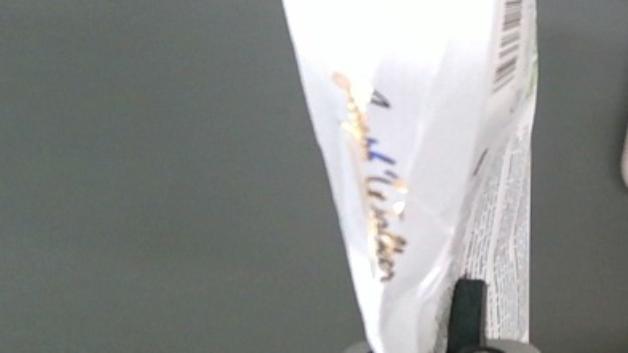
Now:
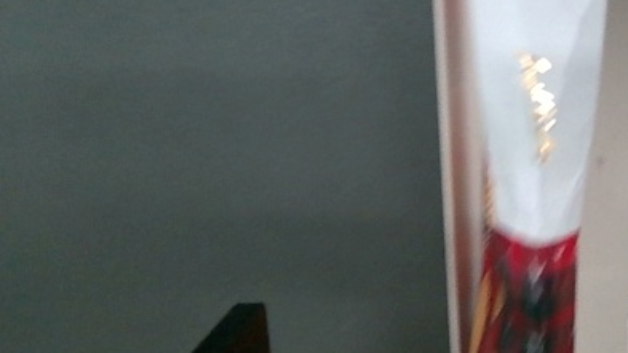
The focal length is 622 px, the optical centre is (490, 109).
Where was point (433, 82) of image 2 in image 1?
out of view
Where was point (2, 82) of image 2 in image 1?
out of view
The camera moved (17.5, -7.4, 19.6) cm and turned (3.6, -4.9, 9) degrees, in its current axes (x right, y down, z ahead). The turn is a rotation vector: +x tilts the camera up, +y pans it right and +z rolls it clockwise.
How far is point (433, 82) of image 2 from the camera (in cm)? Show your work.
Same point in image 1: out of view, so can't triangulate
Depth by eye ≈ 27.7 cm
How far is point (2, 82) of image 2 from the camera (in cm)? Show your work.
Same point in image 1: out of view, so can't triangulate
Depth by eye ≈ 30.0 cm
